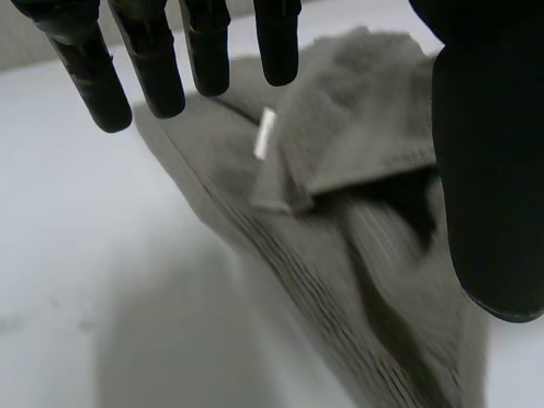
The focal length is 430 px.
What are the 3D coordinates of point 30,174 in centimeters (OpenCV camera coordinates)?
(-19.5, -2.3, 35.3)

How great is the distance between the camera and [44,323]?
23.4 centimetres

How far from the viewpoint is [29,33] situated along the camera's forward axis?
2.137 ft

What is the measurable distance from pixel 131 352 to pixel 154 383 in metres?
0.022

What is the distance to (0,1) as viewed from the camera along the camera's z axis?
2.043 ft

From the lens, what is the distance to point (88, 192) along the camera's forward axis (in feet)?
1.043

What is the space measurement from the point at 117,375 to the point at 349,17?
0.600 meters

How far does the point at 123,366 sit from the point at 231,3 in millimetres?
656

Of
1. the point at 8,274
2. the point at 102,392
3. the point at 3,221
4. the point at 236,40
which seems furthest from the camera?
the point at 236,40

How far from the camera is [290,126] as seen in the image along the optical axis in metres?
0.291

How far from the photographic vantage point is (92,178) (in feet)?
1.092

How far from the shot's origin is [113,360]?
0.713 feet

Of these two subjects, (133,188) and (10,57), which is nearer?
(133,188)

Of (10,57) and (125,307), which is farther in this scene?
(10,57)

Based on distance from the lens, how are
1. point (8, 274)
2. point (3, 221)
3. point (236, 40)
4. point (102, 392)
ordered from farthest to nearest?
point (236, 40) → point (3, 221) → point (8, 274) → point (102, 392)

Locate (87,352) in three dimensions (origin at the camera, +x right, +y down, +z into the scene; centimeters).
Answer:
(-9.5, 7.7, 22.1)

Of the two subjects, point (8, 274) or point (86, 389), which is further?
point (8, 274)

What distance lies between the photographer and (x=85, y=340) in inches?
8.87

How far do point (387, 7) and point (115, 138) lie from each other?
497mm

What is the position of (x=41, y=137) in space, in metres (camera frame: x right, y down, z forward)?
(-0.218, -0.062, 0.416)

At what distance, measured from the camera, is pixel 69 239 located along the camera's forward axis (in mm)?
276

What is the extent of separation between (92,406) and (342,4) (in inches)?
27.40

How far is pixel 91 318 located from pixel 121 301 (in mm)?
17
